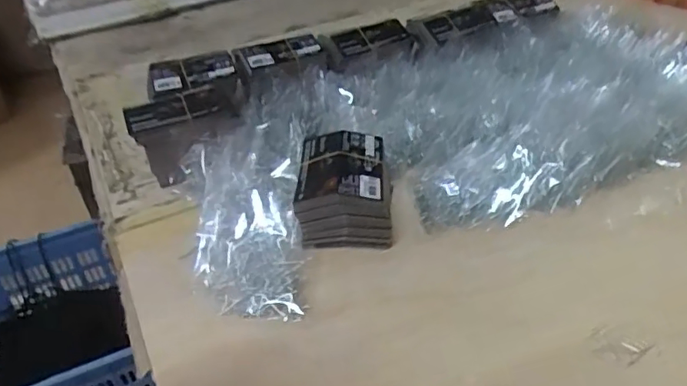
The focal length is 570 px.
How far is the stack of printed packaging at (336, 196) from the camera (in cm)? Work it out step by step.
Edge pixels: (342, 130), (342, 246)
Real size ≈ 10.8 cm
Size in pixels = 246 − 130 = 116 px
Depth = focal length × real size ÷ size in pixels = 570 × 10.8 ÷ 116 = 53.1 cm
